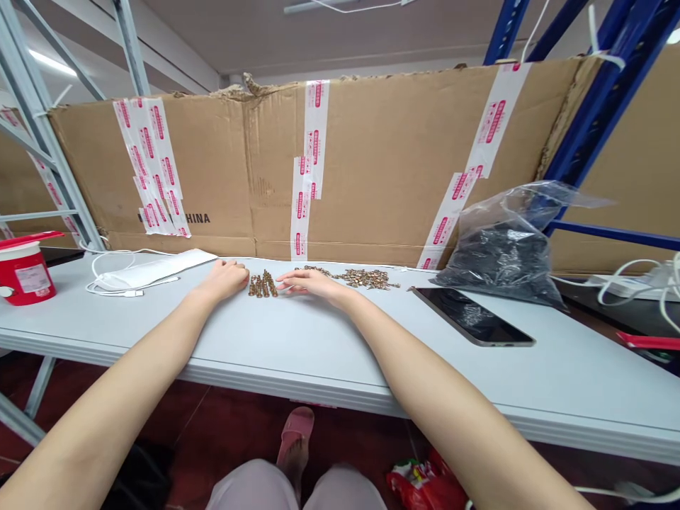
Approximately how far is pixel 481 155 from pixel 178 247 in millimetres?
777

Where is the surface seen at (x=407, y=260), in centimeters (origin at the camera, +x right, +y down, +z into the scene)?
(15.8, 1.6, 61.2)

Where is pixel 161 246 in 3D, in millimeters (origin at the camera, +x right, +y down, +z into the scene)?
(-535, -35, 565)

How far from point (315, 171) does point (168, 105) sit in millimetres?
368

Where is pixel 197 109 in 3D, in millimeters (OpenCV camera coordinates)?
(-300, -413, 412)

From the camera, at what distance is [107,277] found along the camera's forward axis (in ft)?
1.209

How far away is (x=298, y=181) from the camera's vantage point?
1.636 ft

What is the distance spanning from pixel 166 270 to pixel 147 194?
28.7 centimetres

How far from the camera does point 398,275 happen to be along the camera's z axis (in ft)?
1.812

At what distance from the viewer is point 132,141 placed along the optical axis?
1.379ft

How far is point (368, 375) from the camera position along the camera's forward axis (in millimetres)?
258

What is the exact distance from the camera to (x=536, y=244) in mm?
466

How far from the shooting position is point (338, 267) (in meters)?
0.552

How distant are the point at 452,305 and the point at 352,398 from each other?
381mm

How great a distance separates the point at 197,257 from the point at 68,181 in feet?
1.454

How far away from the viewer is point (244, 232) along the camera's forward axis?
1.827ft

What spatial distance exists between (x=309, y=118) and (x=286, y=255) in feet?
1.319

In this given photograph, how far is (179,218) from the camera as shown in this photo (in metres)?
0.523
